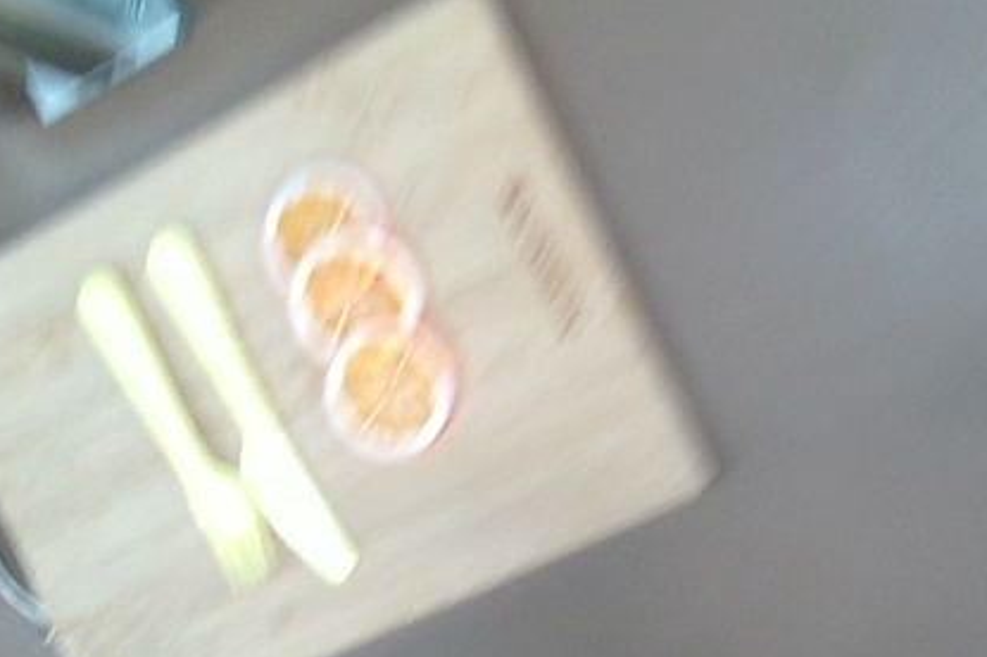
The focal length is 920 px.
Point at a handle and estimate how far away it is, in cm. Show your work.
Position in the image: (179, 274)
Edges: (160, 232), (249, 432)
Span in pixels = sqrt((249 - 160)**2 + (432 - 232)**2) = 219 px
Actual span ~ 9.5 cm
Distance = focal length * actual span / span in pixels = 920 * 9.5 / 219 = 39.9 cm
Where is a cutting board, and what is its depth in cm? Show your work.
Position in the image: (569, 441)
Edges: (185, 139), (408, 621)
Span in pixels = sqrt((408 - 185)**2 + (621 - 139)**2) = 531 px
Actual span ~ 23.6 cm
Distance = focal length * actual span / span in pixels = 920 * 23.6 / 531 = 40.9 cm
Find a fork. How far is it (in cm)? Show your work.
Position in the image: (227, 517)
Edges: (88, 275), (261, 579)
Span in pixels = sqrt((261 - 88)**2 + (579 - 275)**2) = 350 px
Actual span ~ 15.6 cm
Distance = focal length * actual span / span in pixels = 920 * 15.6 / 350 = 41.0 cm
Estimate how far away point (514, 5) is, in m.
0.393
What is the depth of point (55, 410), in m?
0.425
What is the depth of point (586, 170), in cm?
39.9
